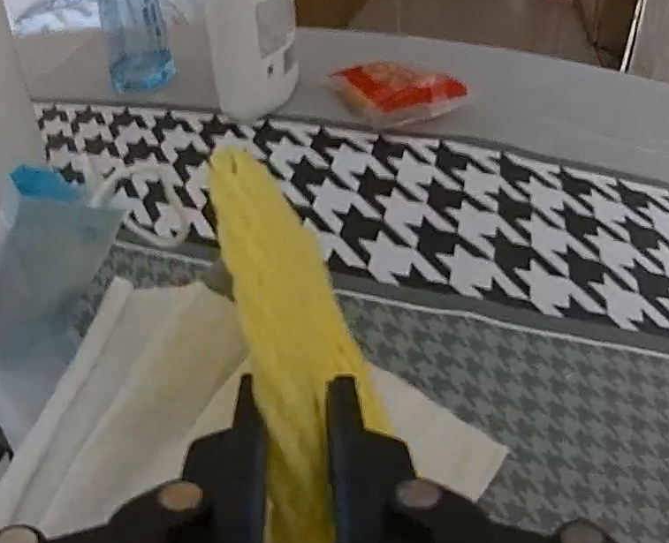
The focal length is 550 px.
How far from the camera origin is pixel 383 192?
0.901ft

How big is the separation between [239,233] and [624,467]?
0.154 metres

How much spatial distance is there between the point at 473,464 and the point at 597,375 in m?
0.069

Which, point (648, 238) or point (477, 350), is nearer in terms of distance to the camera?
point (477, 350)

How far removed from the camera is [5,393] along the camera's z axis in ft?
0.557

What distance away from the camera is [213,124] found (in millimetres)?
330

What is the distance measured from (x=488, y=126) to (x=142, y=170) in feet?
0.691

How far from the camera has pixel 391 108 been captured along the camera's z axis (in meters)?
0.305

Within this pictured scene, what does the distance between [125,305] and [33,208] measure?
56 millimetres

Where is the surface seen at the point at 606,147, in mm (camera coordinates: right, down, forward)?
(174, -76, 307)

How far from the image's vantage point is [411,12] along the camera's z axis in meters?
2.594

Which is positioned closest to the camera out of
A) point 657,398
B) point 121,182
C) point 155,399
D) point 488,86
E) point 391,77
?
point 155,399

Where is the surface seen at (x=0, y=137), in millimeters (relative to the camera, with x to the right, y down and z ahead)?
(-186, -75, 255)

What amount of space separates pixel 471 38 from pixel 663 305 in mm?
2465

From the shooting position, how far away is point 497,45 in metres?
2.304

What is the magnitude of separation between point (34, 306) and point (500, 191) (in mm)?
227

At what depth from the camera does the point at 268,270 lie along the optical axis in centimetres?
12.1

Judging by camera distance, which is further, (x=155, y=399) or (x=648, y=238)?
(x=648, y=238)

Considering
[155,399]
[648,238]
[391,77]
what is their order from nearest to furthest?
[155,399], [648,238], [391,77]

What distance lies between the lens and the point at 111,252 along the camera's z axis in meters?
0.247

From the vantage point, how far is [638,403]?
0.597ft

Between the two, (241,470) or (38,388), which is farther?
(38,388)

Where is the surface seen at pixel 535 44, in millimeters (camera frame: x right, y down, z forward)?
(985, -1079, 2327)
